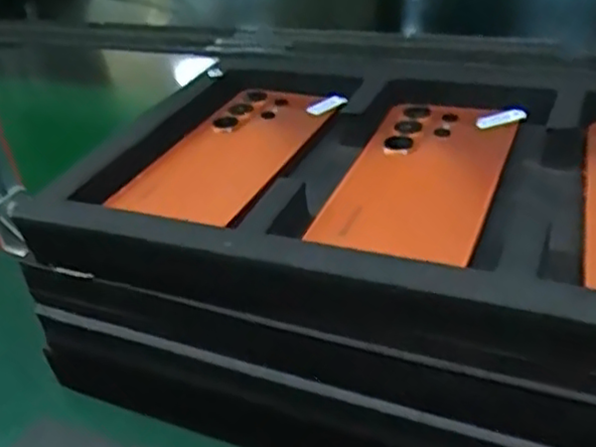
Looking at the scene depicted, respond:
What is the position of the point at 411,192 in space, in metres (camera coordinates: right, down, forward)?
(0.057, -0.015, 0.353)

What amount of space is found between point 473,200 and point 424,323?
0.092 m

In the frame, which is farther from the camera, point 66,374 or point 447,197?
point 66,374

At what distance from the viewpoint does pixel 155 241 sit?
0.308 metres

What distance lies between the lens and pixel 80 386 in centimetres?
41.2

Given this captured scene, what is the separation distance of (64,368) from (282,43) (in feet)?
1.956

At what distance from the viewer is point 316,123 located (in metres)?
0.439

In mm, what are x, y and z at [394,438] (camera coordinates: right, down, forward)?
(43, 96, 308)

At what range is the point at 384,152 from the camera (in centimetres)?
38.9

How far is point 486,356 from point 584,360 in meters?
0.034

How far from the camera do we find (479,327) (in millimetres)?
263

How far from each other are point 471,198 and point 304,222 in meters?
0.083

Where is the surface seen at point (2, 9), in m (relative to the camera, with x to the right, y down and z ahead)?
(-0.546, -0.396, 1.244)

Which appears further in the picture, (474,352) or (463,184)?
(463,184)

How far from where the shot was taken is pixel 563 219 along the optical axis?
1.078ft

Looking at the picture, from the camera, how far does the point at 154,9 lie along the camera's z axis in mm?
1771

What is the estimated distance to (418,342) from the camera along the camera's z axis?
281mm

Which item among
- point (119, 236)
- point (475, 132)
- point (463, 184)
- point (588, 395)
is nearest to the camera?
point (588, 395)

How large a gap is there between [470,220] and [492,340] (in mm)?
79

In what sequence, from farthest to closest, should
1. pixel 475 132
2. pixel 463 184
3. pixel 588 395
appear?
pixel 475 132 → pixel 463 184 → pixel 588 395

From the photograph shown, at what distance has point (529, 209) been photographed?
0.335 meters

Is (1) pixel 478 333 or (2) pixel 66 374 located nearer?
(1) pixel 478 333
